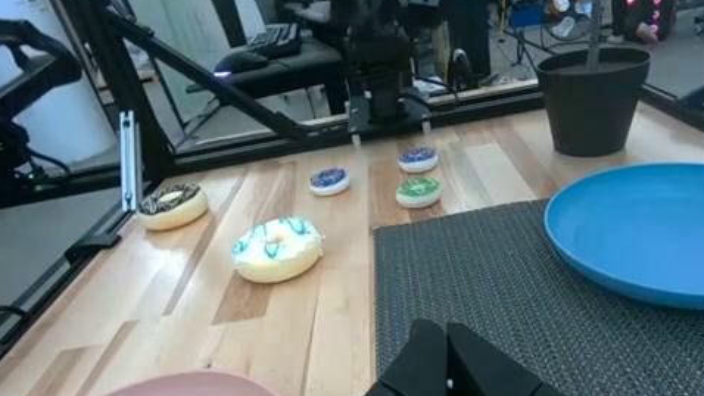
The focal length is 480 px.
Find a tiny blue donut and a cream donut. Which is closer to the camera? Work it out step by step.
Tiny blue donut: pixel (332, 180), depth: about 58.7 cm
Cream donut: pixel (276, 249), depth: about 42.7 cm
Compare the depths: 42.7 < 58.7
Answer: cream donut
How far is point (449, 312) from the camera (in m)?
0.360
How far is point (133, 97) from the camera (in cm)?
69.8
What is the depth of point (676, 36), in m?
4.101
